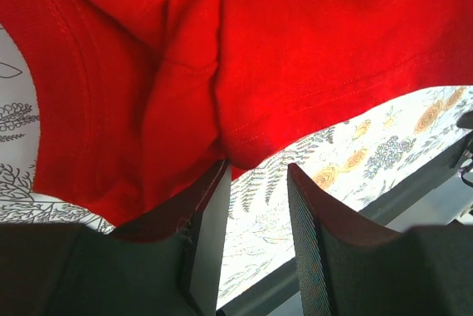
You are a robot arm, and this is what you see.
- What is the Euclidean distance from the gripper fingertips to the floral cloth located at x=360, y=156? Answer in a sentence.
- Distance is 17.0cm.
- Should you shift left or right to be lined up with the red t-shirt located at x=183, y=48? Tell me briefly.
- Hmm, left.
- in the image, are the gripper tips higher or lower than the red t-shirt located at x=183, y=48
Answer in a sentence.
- In the image, the gripper tips appear lower than the red t-shirt located at x=183, y=48.
